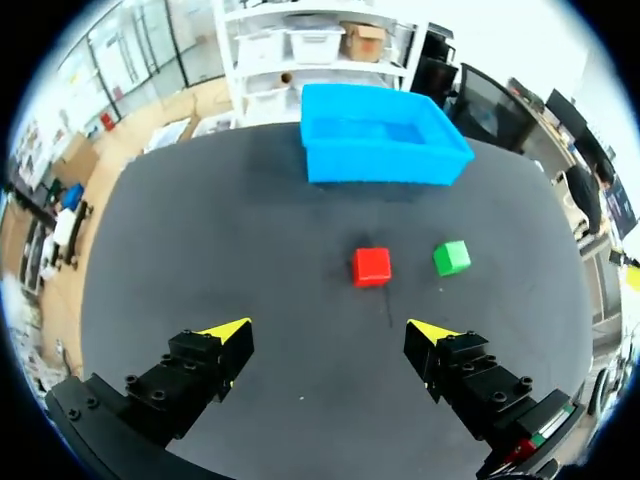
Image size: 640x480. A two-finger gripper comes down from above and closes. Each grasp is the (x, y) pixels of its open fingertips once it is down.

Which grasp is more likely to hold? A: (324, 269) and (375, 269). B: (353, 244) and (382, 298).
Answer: B

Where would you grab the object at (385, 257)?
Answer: [[342, 271], [392, 270]]

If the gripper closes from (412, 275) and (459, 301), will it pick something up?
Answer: No

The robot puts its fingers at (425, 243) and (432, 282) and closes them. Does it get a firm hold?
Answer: No

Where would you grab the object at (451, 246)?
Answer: [[423, 246], [471, 272]]

